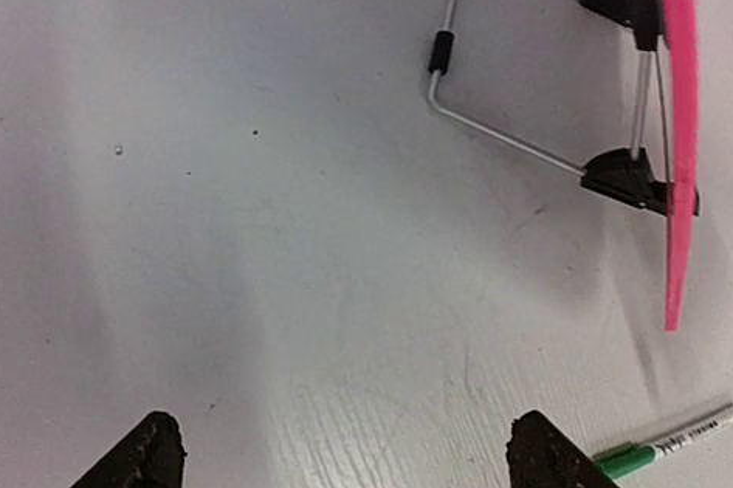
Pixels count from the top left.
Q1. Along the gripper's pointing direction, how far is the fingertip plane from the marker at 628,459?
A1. Roughly 79 millimetres ahead of the tips.

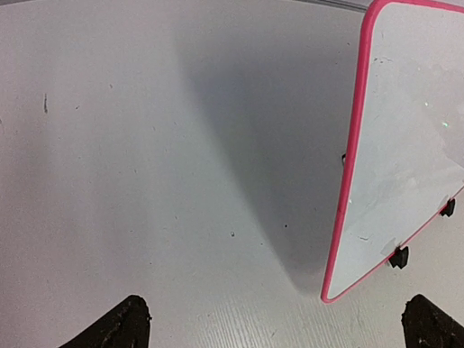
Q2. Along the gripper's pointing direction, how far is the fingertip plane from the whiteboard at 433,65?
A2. Roughly 172 millimetres ahead of the tips.

